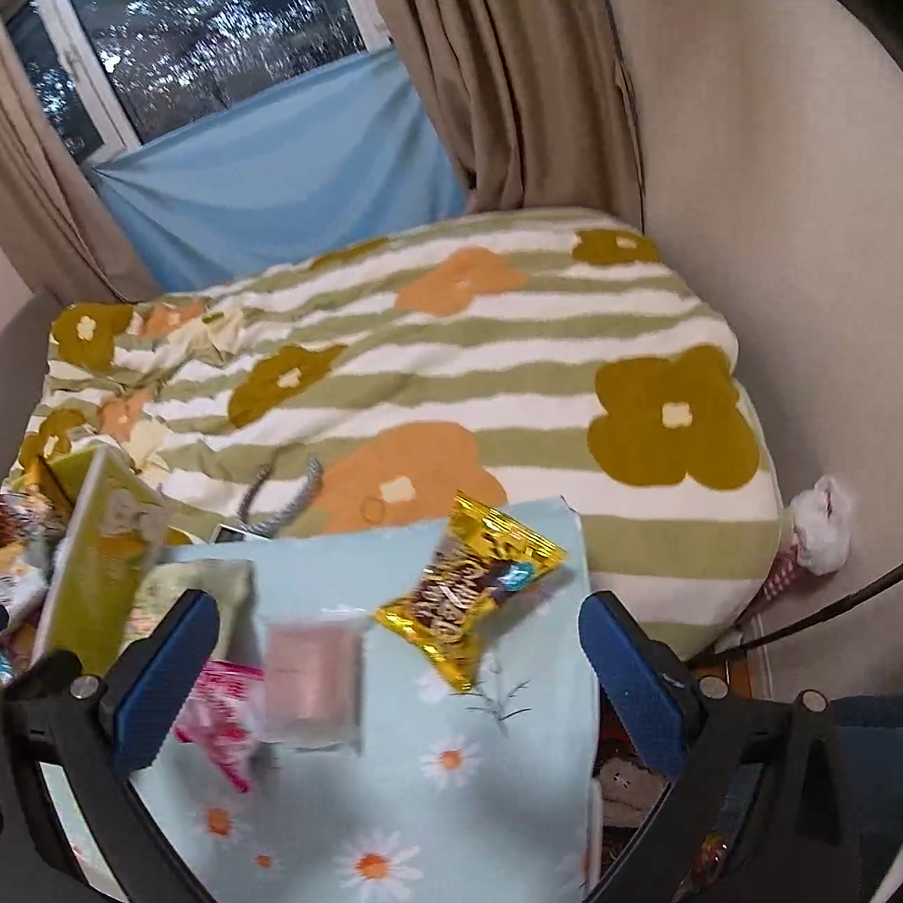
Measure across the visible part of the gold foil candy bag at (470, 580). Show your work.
True size ≈ 11.1 cm
Opposite edges: (421, 651), (515, 519)
Size in the image = √((515 − 421)² + (651 − 519)²) = 162 px
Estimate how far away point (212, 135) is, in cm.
98.0
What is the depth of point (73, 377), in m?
1.03
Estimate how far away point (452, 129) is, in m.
0.86
